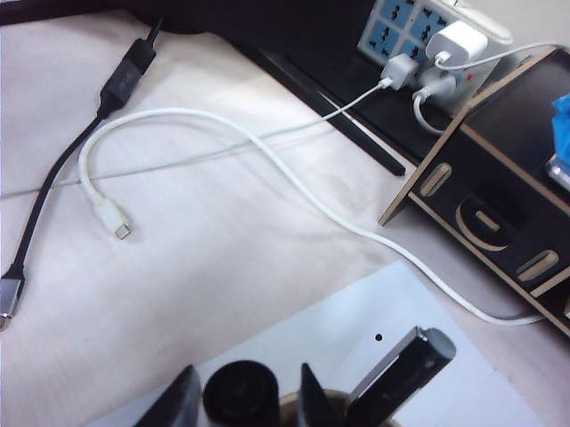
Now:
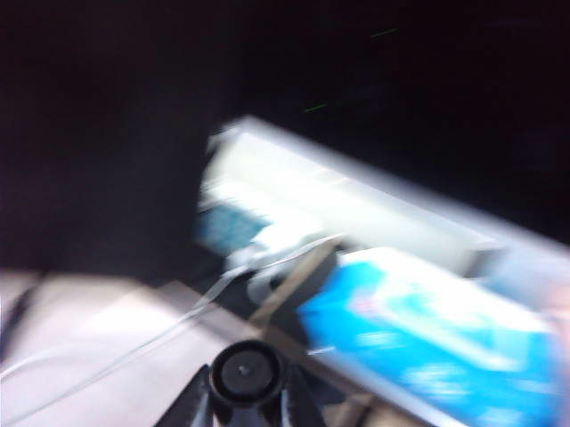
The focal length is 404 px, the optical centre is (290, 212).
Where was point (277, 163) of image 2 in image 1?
out of view
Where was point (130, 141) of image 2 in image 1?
out of view
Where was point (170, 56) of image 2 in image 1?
out of view
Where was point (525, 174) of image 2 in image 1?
out of view
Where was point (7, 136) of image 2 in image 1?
out of view
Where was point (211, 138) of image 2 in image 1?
out of view
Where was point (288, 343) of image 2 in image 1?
[492, 155]
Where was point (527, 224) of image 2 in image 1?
out of view
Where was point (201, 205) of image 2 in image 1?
out of view
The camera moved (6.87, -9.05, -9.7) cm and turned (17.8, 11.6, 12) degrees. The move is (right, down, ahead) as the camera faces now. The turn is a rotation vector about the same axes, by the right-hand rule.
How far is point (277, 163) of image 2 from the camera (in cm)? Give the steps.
Same point in image 1: out of view, so can't triangulate
Depth by eye ≈ 57.2 cm
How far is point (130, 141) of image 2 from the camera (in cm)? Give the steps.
Same point in image 1: out of view, so can't triangulate
Depth by eye ≈ 37.3 cm
